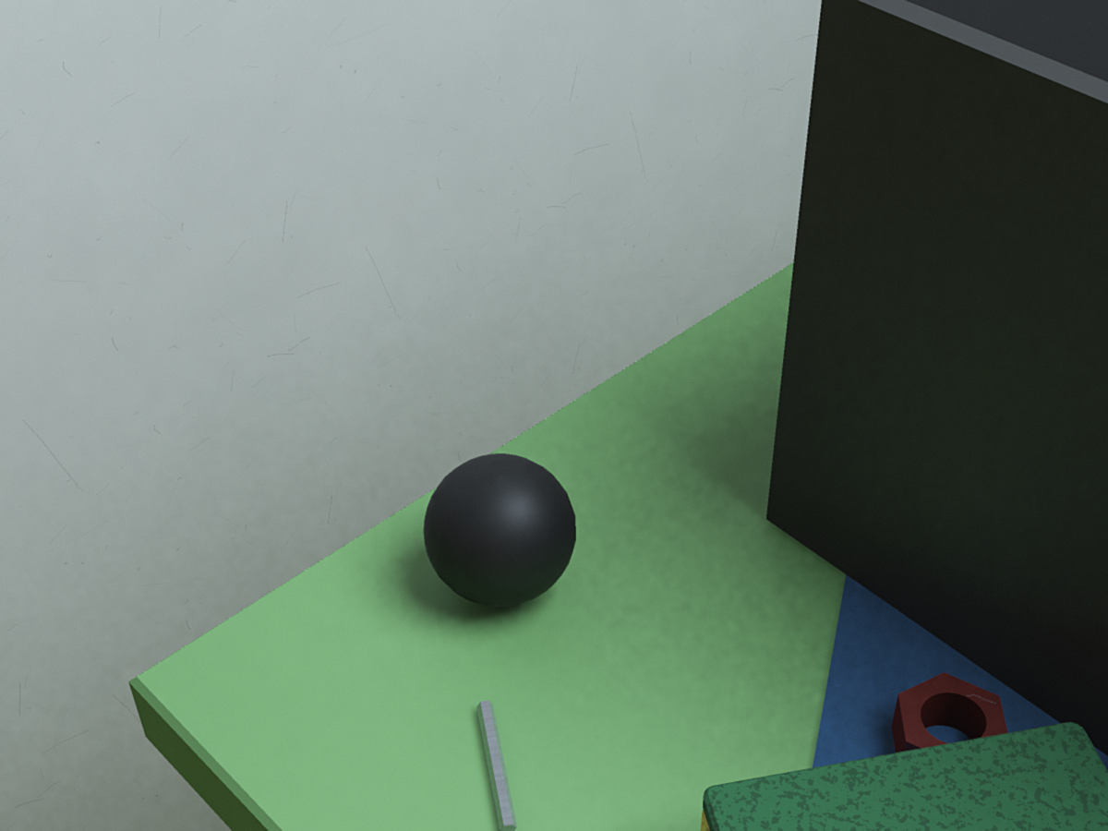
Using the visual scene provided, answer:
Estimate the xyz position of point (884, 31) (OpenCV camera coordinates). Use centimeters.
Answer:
(7.3, -8.5, 33.6)

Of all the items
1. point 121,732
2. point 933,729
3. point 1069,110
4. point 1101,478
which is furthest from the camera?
point 121,732

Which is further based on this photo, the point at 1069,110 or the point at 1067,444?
the point at 1067,444

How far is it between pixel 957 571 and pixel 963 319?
3.03 inches

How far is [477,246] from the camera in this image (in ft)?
2.89

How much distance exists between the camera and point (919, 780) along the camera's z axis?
341 millimetres

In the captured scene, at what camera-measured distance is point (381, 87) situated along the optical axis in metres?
0.77

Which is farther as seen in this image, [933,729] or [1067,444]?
[933,729]

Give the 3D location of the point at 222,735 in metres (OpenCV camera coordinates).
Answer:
(-0.087, 0.084, 0.399)

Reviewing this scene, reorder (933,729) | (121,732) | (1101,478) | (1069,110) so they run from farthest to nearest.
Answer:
(121,732)
(933,729)
(1101,478)
(1069,110)

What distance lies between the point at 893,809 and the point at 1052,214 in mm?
134

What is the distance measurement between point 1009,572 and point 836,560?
6.3cm

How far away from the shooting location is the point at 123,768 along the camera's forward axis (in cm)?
88.2

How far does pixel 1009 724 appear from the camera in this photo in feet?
1.30

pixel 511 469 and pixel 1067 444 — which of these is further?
pixel 511 469

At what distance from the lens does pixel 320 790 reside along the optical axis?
0.39 meters

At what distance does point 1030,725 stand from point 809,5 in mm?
701

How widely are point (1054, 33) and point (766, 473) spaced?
0.15 meters

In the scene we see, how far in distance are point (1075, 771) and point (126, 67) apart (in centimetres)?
49.8

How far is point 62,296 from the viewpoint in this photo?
695 millimetres

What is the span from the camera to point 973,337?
357 millimetres

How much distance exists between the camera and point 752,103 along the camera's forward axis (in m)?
1.01

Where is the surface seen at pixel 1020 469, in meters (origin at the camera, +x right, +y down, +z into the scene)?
(0.112, 0.013, 0.365)
